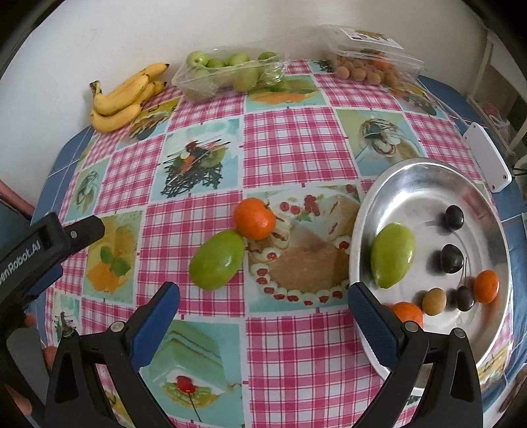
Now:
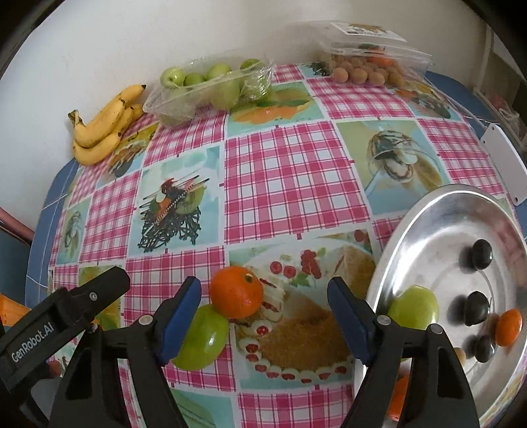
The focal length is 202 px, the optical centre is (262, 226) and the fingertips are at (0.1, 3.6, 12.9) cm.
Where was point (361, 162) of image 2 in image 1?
[353, 139]
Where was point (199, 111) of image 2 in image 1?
[222, 90]
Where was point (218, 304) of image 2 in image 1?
[239, 225]
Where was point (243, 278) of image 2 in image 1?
[262, 205]
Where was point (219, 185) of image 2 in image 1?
[239, 146]
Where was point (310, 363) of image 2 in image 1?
[311, 286]
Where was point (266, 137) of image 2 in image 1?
[278, 115]
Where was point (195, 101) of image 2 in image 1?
[220, 81]
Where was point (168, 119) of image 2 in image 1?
[194, 94]
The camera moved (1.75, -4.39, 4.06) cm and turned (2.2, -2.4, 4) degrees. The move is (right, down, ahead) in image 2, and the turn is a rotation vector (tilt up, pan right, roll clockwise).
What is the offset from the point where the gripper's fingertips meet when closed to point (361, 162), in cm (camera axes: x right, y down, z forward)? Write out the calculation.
Same point in image 1: (353, 139)
Lens distortion: too large to triangulate
Depth by eye ≈ 16.8 cm
Right of the camera ≈ 9.4 cm
Down from the camera ≈ -6.0 cm
From the fingertips = (right, down, depth) − fingertips = (9.4, -6.0, 16.8) − (0.1, 3.6, 12.9) = (9.3, -9.6, 3.9) cm
Between the fingers? no
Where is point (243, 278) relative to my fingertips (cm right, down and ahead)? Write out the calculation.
Same point in image 1: (262, 205)
Lens distortion: small
Without the rotation = (262, 205) rotated by (-2.2, 2.4, -4) degrees = (269, 213)
Parallax in y = 213 − 278 = -65 px
Pixels from centre = 213 − 226 = -13 px
Depth = (focal length × move down − pixels from centre × move ahead) / parallax = (202 × (-4.39) − (-13) × 4.06) / (-65) = (-886.78 − (-52.78)) / (-65) = -834 / (-65) = 12.8 cm
Right of the camera = (x − centre x) × depth / focal length = (243 − 262) × 12.8 / 202 = -1.2 cm
Down from the camera = (y − centre y) × depth / focal length = (278 − 226) × 12.8 / 202 = 3.3 cm
From the fingertips = (right, down, depth) − fingertips = (-1.2, 3.3, 12.8) − (0.1, 3.6, 12.9) = (-1.3, -0.3, -0.1) cm
Between the fingers? yes
